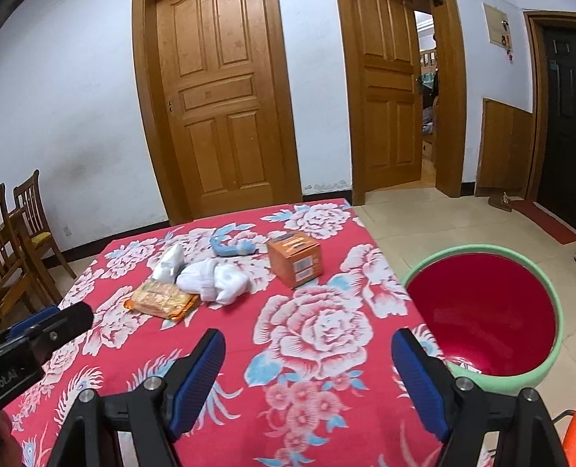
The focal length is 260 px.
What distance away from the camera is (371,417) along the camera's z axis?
140 mm

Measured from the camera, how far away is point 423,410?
0.206 ft

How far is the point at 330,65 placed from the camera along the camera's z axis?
1.336m

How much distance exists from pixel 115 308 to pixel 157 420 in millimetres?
318

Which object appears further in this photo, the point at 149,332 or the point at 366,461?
the point at 149,332

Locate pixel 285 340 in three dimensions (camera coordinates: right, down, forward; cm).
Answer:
(-0.3, 9.6, 21.9)

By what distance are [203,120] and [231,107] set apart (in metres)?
0.219

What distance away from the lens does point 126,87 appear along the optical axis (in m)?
1.261

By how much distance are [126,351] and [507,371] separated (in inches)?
21.93

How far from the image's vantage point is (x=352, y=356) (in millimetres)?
192

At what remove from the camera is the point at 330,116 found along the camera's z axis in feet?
4.908

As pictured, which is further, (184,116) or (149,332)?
(184,116)

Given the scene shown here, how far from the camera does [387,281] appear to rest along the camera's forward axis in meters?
0.269

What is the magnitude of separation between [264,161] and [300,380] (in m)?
1.754

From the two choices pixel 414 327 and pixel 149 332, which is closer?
pixel 414 327

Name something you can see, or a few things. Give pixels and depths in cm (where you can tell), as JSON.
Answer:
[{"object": "pale blue tube", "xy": [233, 250], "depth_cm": 35.3}, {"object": "orange carton", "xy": [295, 257], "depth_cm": 26.6}, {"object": "clear plastic wrapper", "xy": [168, 264]}, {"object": "orange snack packet", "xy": [161, 300], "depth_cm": 26.4}, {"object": "dark door", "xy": [574, 115]}]

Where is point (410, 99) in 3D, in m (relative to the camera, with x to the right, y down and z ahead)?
(1.007, -1.179, 1.806)

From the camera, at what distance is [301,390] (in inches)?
6.73
